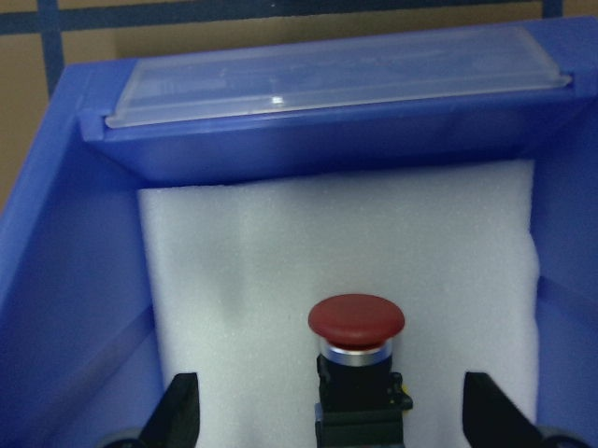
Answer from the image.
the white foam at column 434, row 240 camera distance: 19 centimeters.
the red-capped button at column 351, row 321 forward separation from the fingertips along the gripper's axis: 1 centimeter.
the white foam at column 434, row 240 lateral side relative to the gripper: Right.
